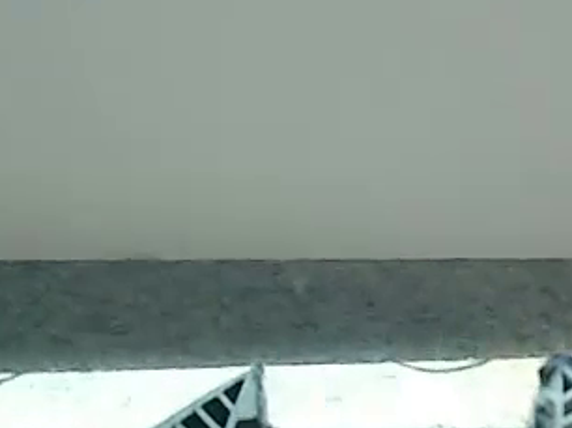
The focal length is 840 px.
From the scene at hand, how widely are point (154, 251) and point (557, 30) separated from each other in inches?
10.63

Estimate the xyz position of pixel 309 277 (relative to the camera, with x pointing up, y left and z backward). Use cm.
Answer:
(-3.8, -1.4, -50.7)

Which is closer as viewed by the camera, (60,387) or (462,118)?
(60,387)

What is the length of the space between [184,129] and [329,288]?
0.126m

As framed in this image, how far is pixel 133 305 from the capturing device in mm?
463

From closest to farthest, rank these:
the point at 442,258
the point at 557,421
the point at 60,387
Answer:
the point at 557,421 → the point at 60,387 → the point at 442,258

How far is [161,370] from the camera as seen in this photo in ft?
1.366

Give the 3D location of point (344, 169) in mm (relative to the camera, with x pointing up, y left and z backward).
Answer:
(27, -35, -507)

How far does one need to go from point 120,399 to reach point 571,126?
317 millimetres

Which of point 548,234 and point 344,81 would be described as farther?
point 548,234

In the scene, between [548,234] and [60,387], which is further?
[548,234]

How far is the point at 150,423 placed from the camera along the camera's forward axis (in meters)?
0.383

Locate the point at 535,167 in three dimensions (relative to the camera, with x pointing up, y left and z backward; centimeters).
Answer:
(2.9, -15.8, -53.0)

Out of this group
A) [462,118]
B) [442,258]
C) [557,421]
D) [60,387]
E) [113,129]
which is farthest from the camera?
[442,258]

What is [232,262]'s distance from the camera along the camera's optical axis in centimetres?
51.3

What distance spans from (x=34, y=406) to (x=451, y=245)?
0.283m

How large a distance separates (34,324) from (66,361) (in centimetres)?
3.5

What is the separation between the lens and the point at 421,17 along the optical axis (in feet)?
1.547

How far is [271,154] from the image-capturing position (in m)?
0.494

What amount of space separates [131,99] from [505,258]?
26.2 centimetres

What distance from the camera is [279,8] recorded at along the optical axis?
0.455 m

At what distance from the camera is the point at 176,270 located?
50.1cm

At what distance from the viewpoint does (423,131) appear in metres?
0.504
